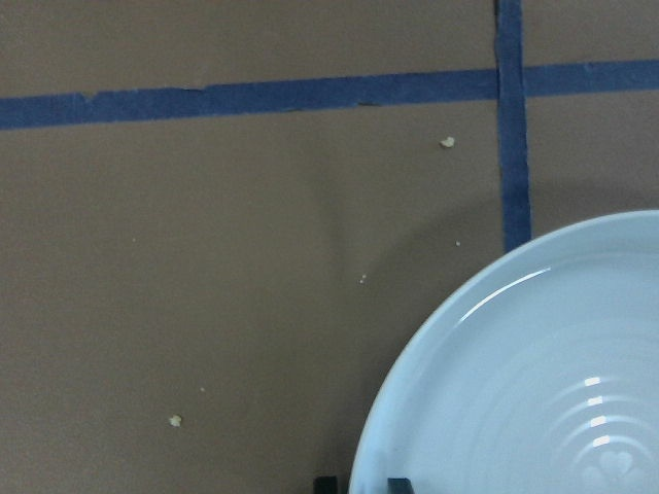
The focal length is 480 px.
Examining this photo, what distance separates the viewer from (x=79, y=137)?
15.3 centimetres

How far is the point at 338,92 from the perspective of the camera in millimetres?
156

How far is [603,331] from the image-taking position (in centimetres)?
15.6

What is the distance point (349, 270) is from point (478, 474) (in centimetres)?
7.9

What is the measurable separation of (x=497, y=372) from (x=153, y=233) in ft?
0.395

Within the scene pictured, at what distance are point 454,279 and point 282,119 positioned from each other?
0.078 meters

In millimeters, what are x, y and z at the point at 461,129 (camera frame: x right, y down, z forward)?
(44, -40, 159)

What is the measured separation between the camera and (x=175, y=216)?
15.6cm

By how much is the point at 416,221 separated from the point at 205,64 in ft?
0.280

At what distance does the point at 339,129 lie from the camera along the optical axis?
15.7 centimetres

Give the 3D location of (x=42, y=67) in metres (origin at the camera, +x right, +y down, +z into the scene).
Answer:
(-0.091, -0.058, 0.151)

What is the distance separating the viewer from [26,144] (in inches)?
5.98

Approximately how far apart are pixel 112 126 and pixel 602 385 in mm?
180

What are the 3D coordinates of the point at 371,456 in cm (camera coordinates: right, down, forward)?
(1.3, 6.5, 15.0)

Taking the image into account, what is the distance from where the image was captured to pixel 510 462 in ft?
0.514

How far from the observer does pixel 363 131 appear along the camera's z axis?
0.517 ft

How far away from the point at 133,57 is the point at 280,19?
0.159 feet

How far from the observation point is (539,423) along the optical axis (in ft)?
0.514
